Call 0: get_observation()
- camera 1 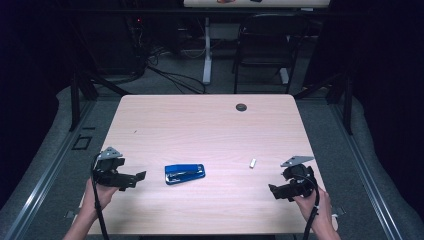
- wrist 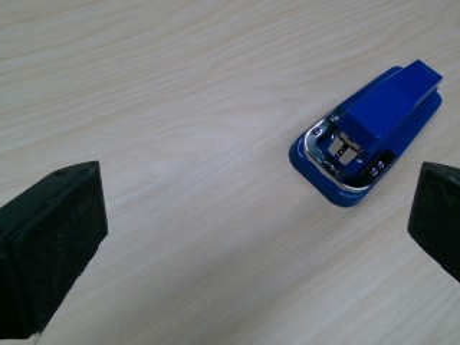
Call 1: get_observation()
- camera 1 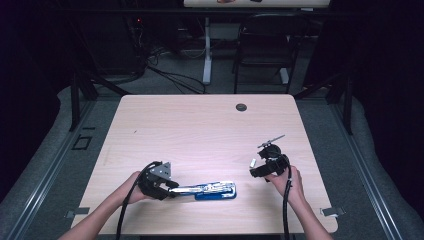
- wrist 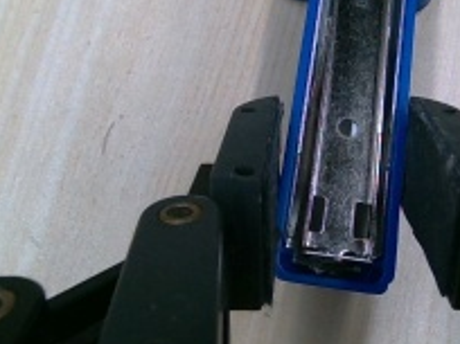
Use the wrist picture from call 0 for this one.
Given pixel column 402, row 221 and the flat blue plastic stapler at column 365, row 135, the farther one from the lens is pixel column 402, row 221.
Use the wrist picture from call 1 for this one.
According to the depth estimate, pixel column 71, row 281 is 13.5 centimetres from the camera.
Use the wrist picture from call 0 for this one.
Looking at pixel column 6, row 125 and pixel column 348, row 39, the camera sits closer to pixel column 6, row 125.
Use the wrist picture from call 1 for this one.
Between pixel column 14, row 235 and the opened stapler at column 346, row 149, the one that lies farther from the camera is pixel column 14, row 235.
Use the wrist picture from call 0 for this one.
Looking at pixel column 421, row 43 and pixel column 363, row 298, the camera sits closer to pixel column 363, row 298.
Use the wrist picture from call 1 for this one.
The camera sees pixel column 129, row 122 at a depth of 14.2 centimetres.
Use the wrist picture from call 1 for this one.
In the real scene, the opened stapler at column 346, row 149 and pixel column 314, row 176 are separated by 0.8 centimetres, point to point.
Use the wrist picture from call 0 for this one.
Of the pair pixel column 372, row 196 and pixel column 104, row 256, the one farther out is pixel column 372, row 196.
